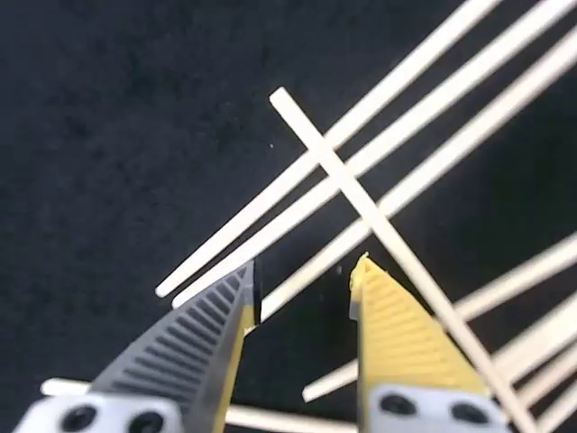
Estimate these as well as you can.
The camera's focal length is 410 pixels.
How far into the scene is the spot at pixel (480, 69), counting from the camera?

0.126 m

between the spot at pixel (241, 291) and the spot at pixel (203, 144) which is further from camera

the spot at pixel (203, 144)

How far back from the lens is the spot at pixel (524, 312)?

0.148 m

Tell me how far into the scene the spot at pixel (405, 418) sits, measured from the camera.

0.073 m

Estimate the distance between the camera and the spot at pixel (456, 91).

0.127 m

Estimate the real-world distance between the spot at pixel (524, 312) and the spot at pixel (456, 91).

0.083 m

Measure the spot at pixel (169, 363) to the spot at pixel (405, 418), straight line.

0.049 m

